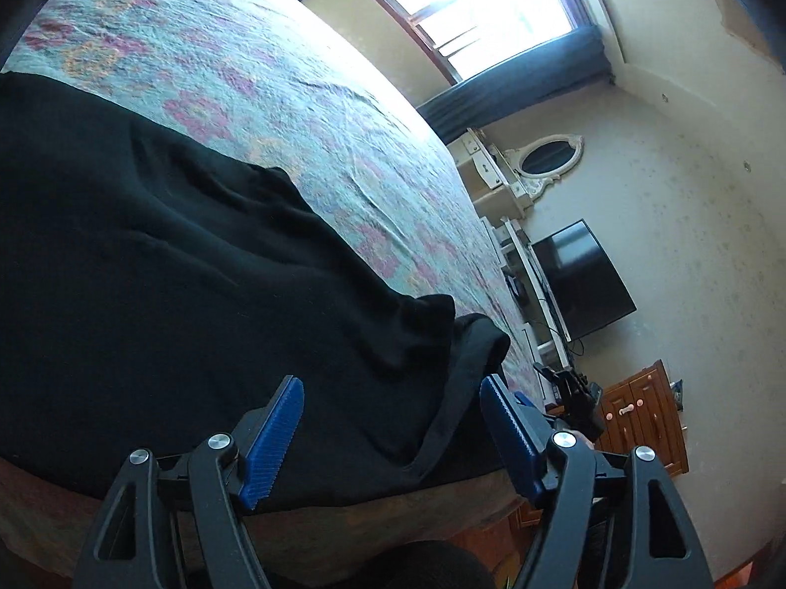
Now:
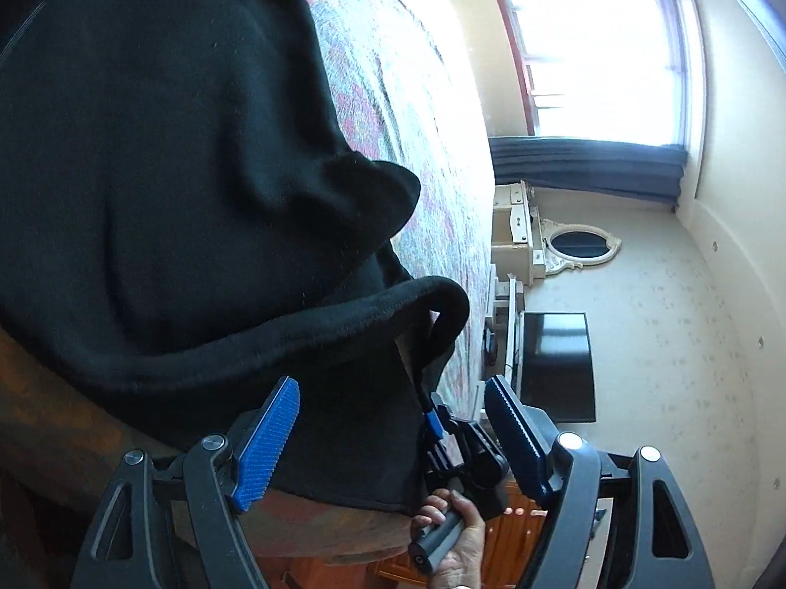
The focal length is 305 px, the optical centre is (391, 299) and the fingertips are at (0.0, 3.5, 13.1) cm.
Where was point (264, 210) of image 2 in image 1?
[399, 370]
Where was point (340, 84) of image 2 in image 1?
[356, 238]
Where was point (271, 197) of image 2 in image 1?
[398, 362]
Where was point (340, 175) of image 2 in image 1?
[415, 324]
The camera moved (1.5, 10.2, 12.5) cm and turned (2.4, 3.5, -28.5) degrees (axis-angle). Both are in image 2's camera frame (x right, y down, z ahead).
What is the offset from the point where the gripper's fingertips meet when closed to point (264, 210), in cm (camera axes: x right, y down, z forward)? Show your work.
Same point in image 1: (399, 370)
Lens distortion: small
Corrected for the turn = (399, 370) rotated by (-2.4, -3.5, 28.5) degrees = (343, 374)
Parallax in y = 374 - 210 = 164 px
Pixels from centre = 374 - 299 = 75 px
Depth = (focal length * move down - pixels from centre * move ahead) / parallax = (305 * 10.2 - 75 * 12.5) / 164 = (3111 - 937.5) / 164 = 2173.5 / 164 = 13.3 cm
Right of the camera ≈ -6.1 cm
Down from the camera ≈ -4.2 cm
Offset = (right, down, depth) - fingertips = (-6.1, -4.2, 13.3) - (0.0, 3.5, 13.1) = (-6.1, -7.7, 0.2) cm
Would the fingertips close on that exact spot? no
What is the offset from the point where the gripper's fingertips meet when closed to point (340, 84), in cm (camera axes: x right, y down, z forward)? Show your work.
Same point in image 1: (356, 238)
Lens distortion: too large to triangulate
Depth ≈ 19.8 cm
Right of the camera ≈ -4.1 cm
Down from the camera ≈ -17.3 cm
Offset = (right, down, depth) - fingertips = (-4.1, -17.3, 19.8) - (0.0, 3.5, 13.1) = (-4.1, -20.8, 6.7) cm
Would the fingertips close on that exact spot? no
